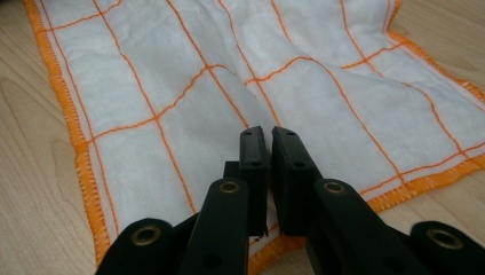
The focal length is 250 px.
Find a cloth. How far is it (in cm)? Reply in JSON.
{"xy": [175, 72], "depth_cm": 14.1}
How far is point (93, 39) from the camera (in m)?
0.164
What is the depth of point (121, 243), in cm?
5.6
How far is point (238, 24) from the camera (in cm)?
17.3
